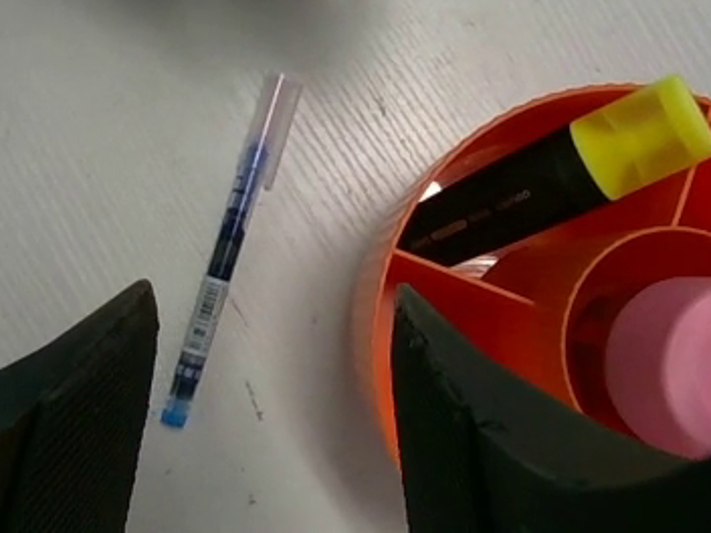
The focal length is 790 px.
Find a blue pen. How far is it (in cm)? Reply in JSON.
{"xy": [261, 152], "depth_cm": 31.2}
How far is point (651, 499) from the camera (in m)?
0.042
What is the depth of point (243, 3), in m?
0.320
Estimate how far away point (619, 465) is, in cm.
6.9
